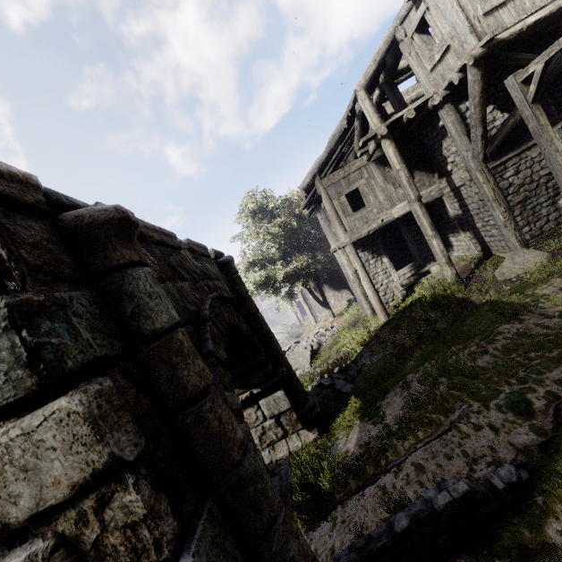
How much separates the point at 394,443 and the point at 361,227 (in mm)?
9628

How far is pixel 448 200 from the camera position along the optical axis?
41.0 ft

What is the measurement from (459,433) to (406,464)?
0.98 meters

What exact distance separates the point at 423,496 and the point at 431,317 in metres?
7.42

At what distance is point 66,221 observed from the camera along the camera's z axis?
222 centimetres

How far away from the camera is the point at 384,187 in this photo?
506 inches

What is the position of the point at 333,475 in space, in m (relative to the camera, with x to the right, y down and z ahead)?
(1.04, 3.90, 5.71)

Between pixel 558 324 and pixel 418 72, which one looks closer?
pixel 558 324

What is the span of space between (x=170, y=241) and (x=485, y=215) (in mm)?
11217

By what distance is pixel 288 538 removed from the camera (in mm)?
2494

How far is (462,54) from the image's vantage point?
8352 millimetres

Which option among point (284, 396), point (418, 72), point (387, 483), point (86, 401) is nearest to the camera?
point (86, 401)

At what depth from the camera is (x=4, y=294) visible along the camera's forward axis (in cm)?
165

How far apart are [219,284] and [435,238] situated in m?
8.04

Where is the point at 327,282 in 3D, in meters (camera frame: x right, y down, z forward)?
(5.08, 0.16, 31.74)

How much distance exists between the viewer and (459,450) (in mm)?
4268

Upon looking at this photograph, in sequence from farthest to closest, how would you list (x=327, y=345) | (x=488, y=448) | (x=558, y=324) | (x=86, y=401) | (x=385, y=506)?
(x=327, y=345)
(x=558, y=324)
(x=385, y=506)
(x=488, y=448)
(x=86, y=401)

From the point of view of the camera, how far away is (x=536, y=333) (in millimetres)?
5421

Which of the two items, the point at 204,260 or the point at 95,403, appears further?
the point at 204,260

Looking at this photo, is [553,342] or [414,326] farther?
[414,326]

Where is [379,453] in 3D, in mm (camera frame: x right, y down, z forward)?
(1820, 3178, 5273)

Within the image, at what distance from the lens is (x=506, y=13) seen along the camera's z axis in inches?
305

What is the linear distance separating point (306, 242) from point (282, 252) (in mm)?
2446
